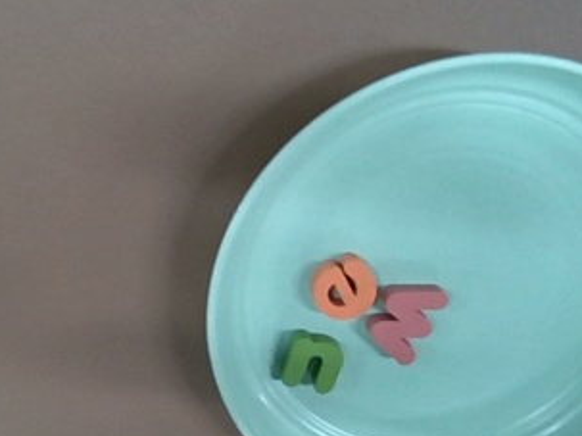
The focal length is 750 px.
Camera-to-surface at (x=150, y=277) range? 30.1 cm.
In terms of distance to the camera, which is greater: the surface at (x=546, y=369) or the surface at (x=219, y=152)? The surface at (x=546, y=369).
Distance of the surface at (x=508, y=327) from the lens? 32.8 cm.
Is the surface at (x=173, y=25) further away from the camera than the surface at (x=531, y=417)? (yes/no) No.
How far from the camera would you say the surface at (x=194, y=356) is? 31.6 cm.
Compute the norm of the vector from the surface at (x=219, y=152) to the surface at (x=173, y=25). 5.0 cm.
